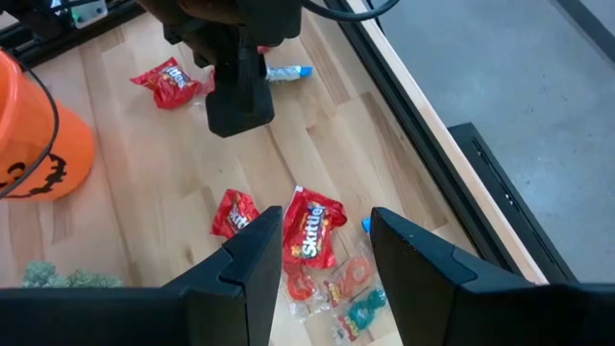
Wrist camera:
<question>Which sits closer to the camera, pixel column 391, row 53 or pixel column 558, row 66, in this frame?</question>
<answer>pixel column 391, row 53</answer>
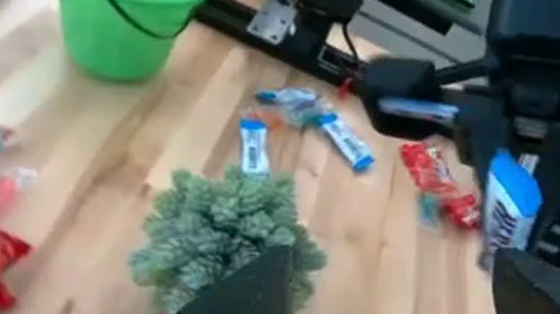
<question>Which sits closer to the camera, pixel column 260, row 45 or pixel column 112, row 39, in this frame?</question>
<answer>pixel column 112, row 39</answer>
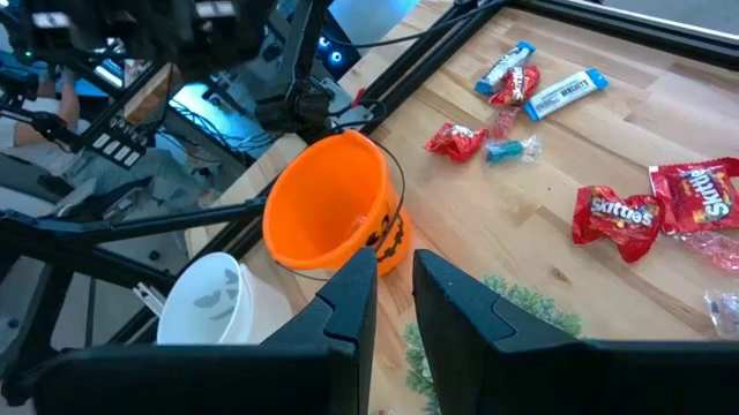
<question>Which sits closer to the camera, pixel column 581, row 127 or pixel column 654, row 241, in this frame?</question>
<answer>pixel column 654, row 241</answer>
